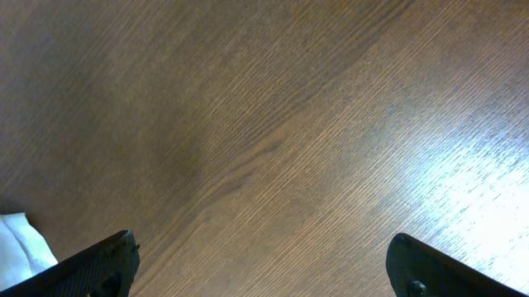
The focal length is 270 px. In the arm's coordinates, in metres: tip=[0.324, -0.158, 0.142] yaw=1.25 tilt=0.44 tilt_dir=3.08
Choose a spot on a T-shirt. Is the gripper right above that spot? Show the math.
T-shirt: at (16, 240)
Going straight down, the gripper lands at: (282, 184)
Offset right in the picture ~ -0.265 m
Offset up in the picture ~ -0.061 m
Picture right, in the arm's axes = (cos(yaw), sin(yaw)) = (cos(1.25), sin(1.25)) = (0.315, 0.949)
Picture up, in the arm's axes = (-sin(yaw), cos(yaw)) = (-0.949, 0.315)
Move = offset right * picture right + offset up * picture up = -0.265 * (0.315, 0.949) + (-0.061) * (-0.949, 0.315) = (-0.026, -0.271) m
New position = tip + move = (0.324, -0.158) + (-0.026, -0.271) = (0.298, -0.429) m
Distance to move = sqrt((-0.026)**2 + (-0.271)**2) = 0.272 m
Lined up (within 0.02 m)? 0.272 >= 0.02, so no
